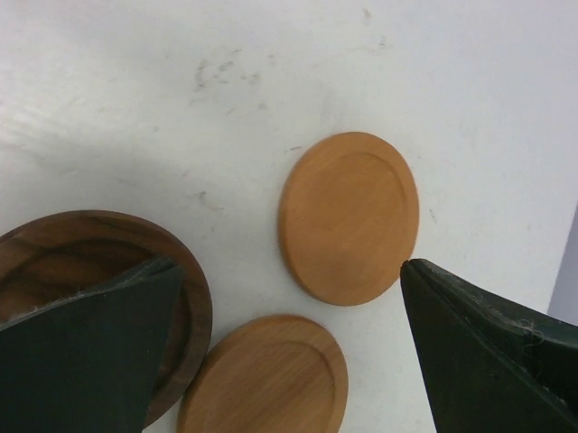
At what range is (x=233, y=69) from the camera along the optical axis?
16.6 cm

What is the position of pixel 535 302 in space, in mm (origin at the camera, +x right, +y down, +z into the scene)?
(203, 71, 316)

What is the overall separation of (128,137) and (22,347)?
0.323 ft

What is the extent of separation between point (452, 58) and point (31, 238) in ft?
0.786

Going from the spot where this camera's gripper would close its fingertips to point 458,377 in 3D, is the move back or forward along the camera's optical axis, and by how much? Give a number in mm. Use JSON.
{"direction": "back", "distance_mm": 54}

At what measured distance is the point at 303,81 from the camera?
0.185 metres

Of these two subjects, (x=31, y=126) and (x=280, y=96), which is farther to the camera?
(x=280, y=96)

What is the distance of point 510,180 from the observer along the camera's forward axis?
0.282m

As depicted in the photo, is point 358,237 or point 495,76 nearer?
point 358,237

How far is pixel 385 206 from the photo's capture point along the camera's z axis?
21.2 centimetres

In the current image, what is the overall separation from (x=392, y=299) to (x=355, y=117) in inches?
4.20

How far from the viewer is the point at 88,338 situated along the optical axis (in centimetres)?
8.4

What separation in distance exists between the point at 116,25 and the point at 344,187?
119 mm

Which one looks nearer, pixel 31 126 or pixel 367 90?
pixel 31 126

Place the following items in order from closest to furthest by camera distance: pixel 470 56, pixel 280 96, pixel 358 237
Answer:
pixel 280 96 < pixel 358 237 < pixel 470 56

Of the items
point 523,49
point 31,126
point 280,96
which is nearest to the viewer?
point 31,126

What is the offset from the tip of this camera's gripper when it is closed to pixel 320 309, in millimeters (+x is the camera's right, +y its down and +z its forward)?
(17, 30, 52)

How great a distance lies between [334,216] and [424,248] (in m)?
0.077

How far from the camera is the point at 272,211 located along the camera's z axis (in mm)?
182

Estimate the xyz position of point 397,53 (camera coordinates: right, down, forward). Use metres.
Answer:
(0.060, -0.090, 0.214)

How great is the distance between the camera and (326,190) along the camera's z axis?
0.191m

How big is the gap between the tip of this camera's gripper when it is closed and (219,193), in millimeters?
44

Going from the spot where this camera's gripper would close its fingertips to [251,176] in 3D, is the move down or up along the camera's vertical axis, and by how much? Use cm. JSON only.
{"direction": "up", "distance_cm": 3.6}

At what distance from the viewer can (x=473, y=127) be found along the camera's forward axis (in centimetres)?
25.4

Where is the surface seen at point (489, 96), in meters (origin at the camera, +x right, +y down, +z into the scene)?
(0.136, -0.081, 0.260)

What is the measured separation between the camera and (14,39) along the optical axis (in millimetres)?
127

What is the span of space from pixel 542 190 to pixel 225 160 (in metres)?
0.268
